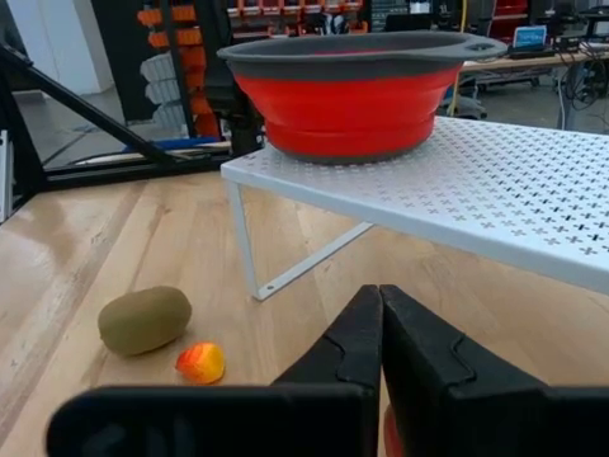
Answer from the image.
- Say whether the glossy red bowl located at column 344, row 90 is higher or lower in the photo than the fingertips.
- Higher.
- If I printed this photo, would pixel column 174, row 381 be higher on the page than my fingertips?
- No.
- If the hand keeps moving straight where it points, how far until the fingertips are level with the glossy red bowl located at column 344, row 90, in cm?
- 16.6 cm.
